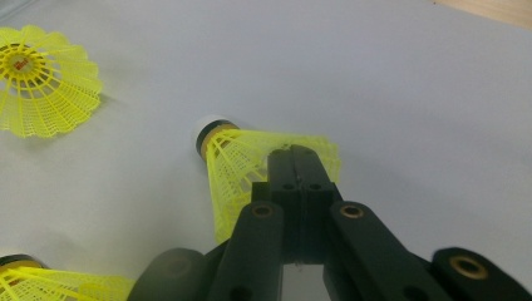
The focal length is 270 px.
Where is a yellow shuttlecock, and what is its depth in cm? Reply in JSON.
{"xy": [50, 84], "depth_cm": 19.3}
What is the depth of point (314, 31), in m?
0.218
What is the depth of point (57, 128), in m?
0.177
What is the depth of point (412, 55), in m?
0.202
